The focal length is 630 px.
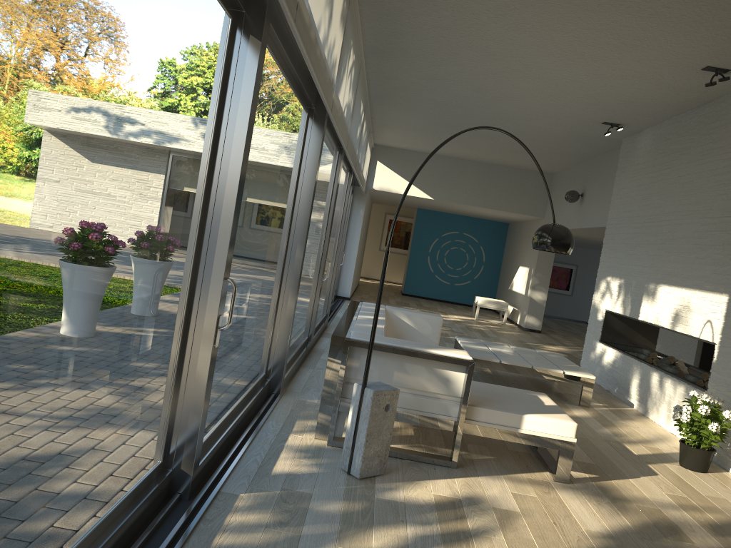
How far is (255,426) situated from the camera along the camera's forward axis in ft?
12.9

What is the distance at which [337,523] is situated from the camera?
109 inches

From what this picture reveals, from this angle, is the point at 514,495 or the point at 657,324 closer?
the point at 514,495

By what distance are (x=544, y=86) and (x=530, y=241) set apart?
6884mm

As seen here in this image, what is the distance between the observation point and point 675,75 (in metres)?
5.37

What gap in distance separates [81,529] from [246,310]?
1.68m

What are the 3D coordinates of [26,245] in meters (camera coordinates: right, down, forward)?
(-0.76, -0.04, 1.42)

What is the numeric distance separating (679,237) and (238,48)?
16.3 ft

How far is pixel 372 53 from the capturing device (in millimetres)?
6248

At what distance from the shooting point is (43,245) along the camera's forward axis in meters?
1.48

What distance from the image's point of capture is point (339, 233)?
830 centimetres

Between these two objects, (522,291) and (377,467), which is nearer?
(377,467)

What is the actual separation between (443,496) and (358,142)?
5.59 metres

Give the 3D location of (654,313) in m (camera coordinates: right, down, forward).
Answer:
(2.90, 0.48, 6.35)

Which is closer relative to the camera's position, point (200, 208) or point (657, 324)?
point (200, 208)

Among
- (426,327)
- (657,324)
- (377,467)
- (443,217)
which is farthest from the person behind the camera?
(443,217)

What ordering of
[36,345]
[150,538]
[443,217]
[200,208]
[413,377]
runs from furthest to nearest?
[443,217] → [413,377] → [200,208] → [150,538] → [36,345]

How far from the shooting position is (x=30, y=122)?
1.35 meters

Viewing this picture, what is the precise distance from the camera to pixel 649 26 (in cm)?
445

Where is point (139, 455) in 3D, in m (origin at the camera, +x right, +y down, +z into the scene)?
(-0.87, 0.73, 2.43)

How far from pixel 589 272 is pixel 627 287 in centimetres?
993

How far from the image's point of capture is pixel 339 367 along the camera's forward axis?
3.80 meters

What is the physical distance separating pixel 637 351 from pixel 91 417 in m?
7.11
